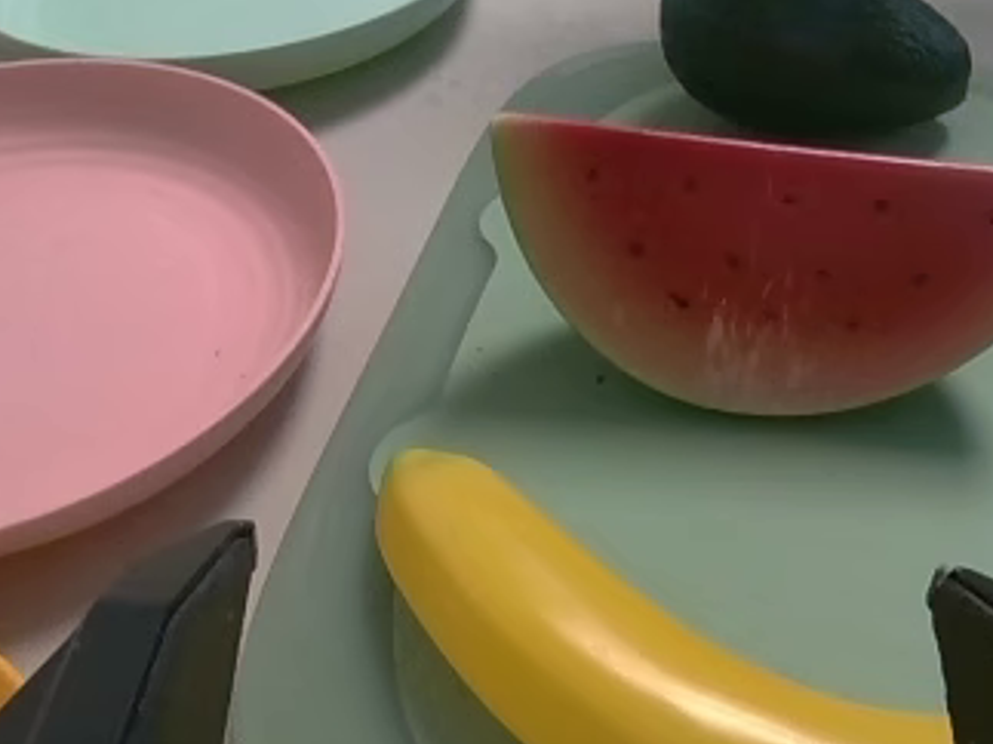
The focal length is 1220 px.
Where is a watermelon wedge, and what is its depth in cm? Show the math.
Location: (776, 281)
Endpoints: (773, 413), (802, 150)
Apparent span = sqrt((802 - 773)^2 + (413 - 150)^2) = 265 px
Physical span ≈ 6.1 cm
Depth = focal length * physical span / apparent span = 1220 * 6.1 / 265 = 28.1 cm
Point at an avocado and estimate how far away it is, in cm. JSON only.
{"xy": [794, 41], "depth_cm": 34.8}
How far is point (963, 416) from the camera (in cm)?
29.8
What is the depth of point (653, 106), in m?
0.398
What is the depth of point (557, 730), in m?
0.218
